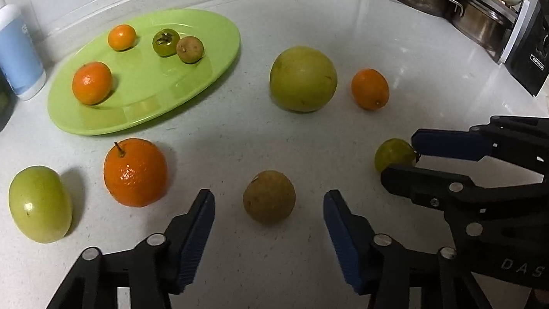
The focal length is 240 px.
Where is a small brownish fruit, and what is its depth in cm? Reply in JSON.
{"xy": [269, 197], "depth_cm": 11.3}
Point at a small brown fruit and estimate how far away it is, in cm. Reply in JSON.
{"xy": [190, 49], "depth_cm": 20.0}
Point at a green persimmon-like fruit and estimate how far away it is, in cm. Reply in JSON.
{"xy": [165, 42], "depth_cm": 20.8}
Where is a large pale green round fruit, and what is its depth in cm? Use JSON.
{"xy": [303, 79], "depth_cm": 15.3}
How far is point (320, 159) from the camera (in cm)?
15.6
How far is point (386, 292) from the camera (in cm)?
5.0
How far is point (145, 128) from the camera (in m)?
0.167
